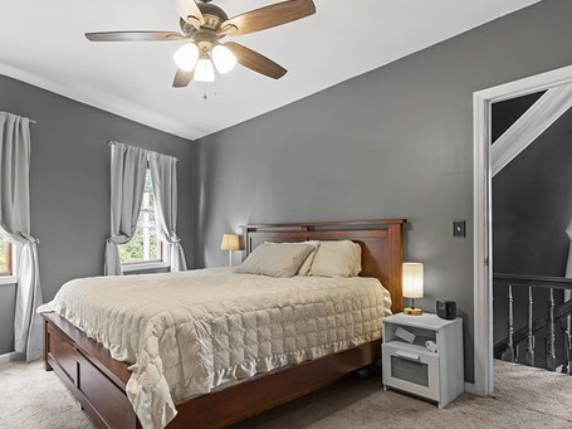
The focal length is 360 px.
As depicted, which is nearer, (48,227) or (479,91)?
(479,91)

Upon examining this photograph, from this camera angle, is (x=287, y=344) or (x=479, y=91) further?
(x=479, y=91)

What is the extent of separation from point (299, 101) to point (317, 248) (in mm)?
1807

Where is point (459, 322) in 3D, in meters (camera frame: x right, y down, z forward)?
(1.31, 0.83, 2.91)

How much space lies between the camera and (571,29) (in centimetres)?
269

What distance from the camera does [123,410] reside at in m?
1.66

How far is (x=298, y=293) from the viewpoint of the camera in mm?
2502

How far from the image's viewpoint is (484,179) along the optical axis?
2.94 metres

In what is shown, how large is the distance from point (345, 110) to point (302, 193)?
99 cm

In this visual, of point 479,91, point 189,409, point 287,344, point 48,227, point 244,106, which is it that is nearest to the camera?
point 189,409

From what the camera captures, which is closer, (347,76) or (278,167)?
(347,76)

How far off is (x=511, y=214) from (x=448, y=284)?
2.27 metres

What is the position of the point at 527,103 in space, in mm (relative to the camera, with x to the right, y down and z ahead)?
(2709, -1248, 4551)

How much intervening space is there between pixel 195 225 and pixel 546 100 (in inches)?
176

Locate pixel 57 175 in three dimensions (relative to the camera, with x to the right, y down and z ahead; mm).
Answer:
(-2544, -434, 3757)

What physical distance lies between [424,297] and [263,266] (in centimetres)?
144

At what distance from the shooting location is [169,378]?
1666 millimetres

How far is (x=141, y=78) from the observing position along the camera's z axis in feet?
11.9

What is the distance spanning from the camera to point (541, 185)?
16.1 ft

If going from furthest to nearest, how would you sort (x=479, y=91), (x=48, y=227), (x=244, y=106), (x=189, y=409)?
(x=244, y=106)
(x=48, y=227)
(x=479, y=91)
(x=189, y=409)

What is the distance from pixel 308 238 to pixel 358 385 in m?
1.58

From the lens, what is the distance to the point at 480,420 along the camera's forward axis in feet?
8.09

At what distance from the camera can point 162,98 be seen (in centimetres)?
415
